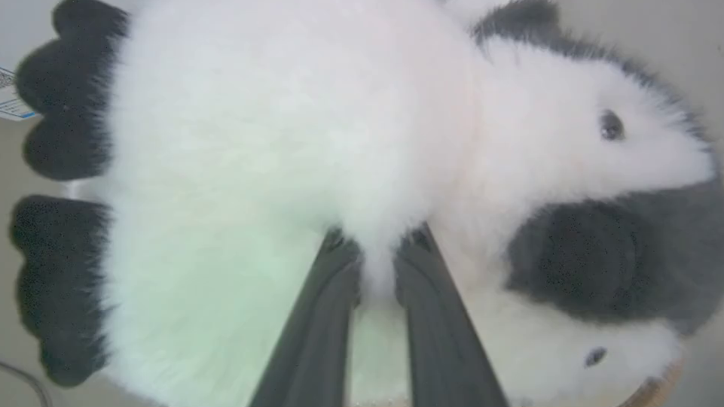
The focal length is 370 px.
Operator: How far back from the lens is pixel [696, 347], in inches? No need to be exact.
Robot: The depth of pixel [696, 347] is 13 inches.
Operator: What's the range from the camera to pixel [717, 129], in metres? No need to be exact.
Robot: Looking through the camera, pixel [717, 129] is about 0.36 metres away.
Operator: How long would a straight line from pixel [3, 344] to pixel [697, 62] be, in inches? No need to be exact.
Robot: In the real scene, pixel [3, 344] and pixel [697, 62] are separated by 33 inches, point to point.
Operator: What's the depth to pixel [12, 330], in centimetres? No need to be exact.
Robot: Pixel [12, 330] appears at a camera distance of 42 centimetres.
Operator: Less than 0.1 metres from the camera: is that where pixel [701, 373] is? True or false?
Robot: false
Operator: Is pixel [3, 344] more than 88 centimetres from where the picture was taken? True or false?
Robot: false
